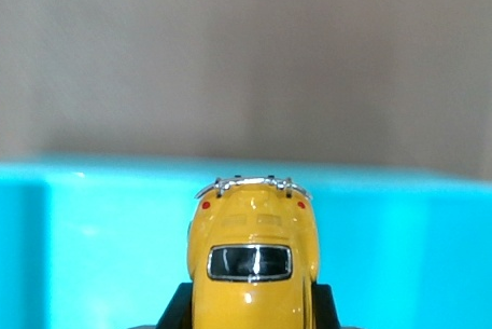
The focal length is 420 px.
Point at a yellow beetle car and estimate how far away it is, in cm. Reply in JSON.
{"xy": [253, 252], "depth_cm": 13.7}
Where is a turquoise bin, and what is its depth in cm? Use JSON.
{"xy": [55, 249], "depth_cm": 28.3}
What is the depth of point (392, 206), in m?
0.329
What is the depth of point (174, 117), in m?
0.289
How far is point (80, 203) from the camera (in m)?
0.282
